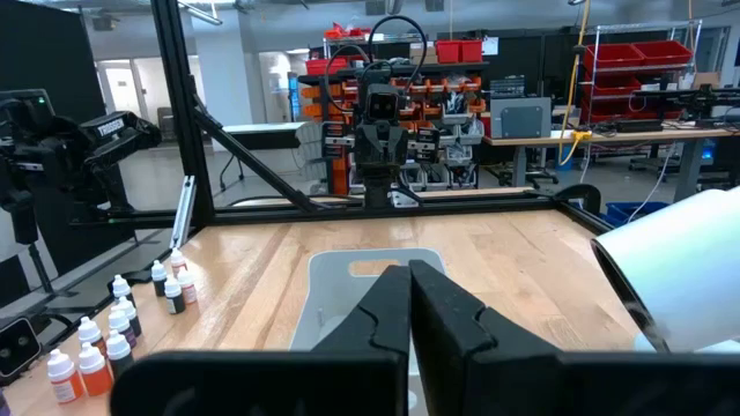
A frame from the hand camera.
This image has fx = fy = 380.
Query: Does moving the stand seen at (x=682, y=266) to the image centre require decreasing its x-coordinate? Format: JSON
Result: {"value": "yes"}
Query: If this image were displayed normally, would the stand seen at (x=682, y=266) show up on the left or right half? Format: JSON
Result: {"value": "right"}
